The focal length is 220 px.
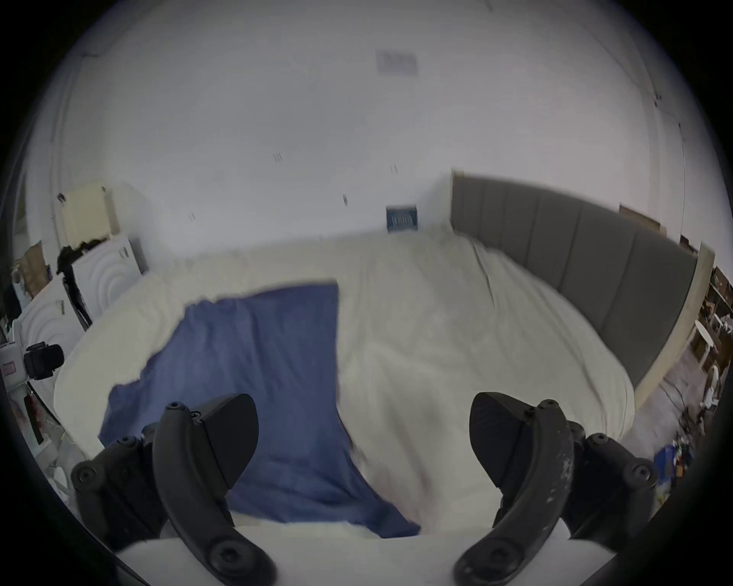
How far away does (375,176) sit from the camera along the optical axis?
1044 mm

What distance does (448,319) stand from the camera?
1.516ft

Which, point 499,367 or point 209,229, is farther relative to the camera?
point 209,229

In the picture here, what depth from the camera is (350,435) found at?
26.8cm

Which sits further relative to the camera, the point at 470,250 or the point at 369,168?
the point at 369,168

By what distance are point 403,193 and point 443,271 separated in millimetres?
657

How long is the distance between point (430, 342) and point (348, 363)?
0.17m

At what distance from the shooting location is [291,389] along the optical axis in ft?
1.10

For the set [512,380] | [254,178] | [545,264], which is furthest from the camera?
[254,178]

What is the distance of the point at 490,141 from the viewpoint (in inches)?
37.36

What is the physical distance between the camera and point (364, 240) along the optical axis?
0.99m

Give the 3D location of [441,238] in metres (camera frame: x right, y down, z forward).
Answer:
(0.341, -0.252, 0.935)

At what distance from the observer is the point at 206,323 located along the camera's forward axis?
0.47 meters

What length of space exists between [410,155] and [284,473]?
4.280ft

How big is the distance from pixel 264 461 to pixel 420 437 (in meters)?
0.23

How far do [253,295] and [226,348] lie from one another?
0.707 feet

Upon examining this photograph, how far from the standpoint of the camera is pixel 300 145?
918 mm

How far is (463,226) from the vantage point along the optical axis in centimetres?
94.4

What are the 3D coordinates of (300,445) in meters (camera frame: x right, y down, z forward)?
(-0.095, 0.217, 0.253)

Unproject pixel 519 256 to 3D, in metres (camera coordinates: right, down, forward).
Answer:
(0.488, -0.118, 0.574)

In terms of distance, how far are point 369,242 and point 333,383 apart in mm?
739

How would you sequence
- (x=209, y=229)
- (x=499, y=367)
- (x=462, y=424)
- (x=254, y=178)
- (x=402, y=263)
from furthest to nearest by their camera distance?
(x=209, y=229) → (x=254, y=178) → (x=402, y=263) → (x=499, y=367) → (x=462, y=424)

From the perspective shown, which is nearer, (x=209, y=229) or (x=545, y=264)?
(x=545, y=264)
